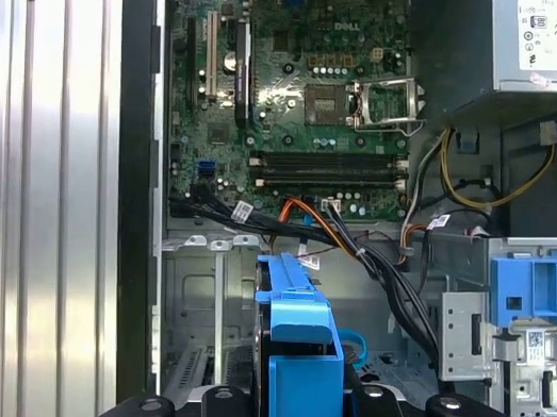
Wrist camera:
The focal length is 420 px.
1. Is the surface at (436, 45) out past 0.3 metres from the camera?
yes
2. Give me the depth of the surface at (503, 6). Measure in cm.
30.6 centimetres, roughly.
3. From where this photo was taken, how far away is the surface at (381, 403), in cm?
10.8 centimetres or so.
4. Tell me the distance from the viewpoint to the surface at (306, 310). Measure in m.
Close to 0.118 metres.
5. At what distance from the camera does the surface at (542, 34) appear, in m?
About 0.307 metres.
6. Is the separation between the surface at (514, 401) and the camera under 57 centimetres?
yes
